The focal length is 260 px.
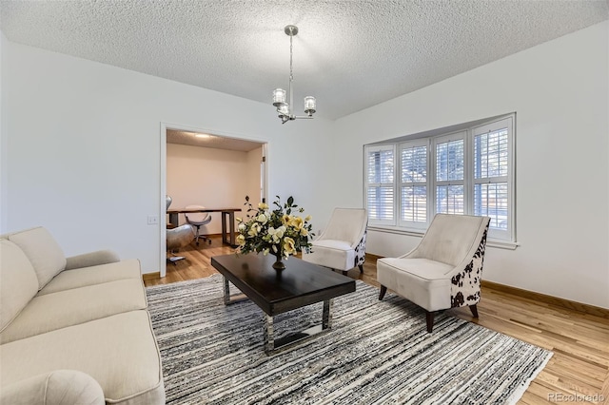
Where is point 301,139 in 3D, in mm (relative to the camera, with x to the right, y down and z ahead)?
(-62, -1182, 4828)

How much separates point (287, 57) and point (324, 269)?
2353 mm

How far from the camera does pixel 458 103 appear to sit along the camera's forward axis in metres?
3.35

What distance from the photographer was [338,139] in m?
5.21

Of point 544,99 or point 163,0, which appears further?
point 544,99

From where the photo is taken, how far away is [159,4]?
7.02 feet

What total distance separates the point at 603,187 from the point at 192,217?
695 centimetres

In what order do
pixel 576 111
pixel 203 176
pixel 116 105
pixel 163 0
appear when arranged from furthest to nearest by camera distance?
1. pixel 203 176
2. pixel 116 105
3. pixel 576 111
4. pixel 163 0

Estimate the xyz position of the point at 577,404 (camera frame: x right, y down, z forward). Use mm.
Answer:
(1432, 1062, 1357)

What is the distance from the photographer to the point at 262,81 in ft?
11.6

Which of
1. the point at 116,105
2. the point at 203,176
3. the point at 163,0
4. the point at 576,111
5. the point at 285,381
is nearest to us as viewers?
the point at 285,381

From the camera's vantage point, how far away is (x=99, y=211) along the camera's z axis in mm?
3096

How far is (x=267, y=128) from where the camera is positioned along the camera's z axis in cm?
441

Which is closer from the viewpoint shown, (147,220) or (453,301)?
(453,301)

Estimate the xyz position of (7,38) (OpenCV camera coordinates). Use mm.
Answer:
(-3009, -1661, 2615)

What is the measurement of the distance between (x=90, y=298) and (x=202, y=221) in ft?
16.0

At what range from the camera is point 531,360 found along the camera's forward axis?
1698 mm

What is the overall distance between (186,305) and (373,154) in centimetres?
370

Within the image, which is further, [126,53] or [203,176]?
[203,176]

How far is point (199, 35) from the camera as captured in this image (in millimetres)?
2551

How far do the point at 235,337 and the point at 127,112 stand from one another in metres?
3.03

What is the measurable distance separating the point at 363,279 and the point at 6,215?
400 centimetres

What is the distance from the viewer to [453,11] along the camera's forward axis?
2203 millimetres
